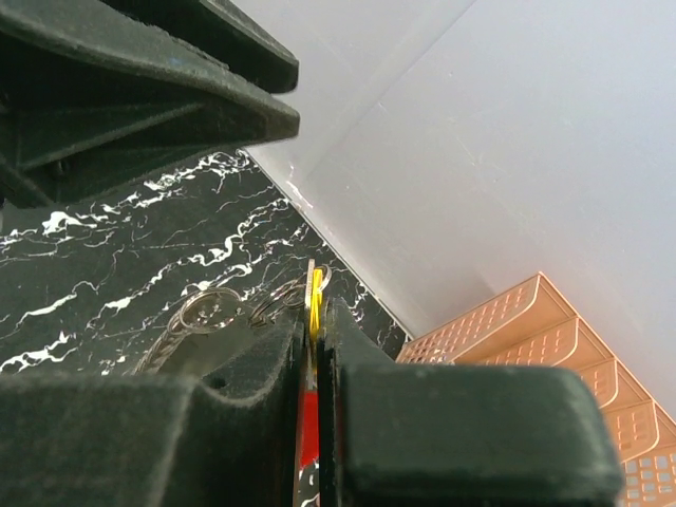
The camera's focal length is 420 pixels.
nearest to cam (the spot at pixel (162,250)|the spot at pixel (101,21)) - The spot at pixel (101,21)
depth at the spot at pixel (319,176) - 746 mm
the spot at pixel (606,183) distance to camera - 541 mm
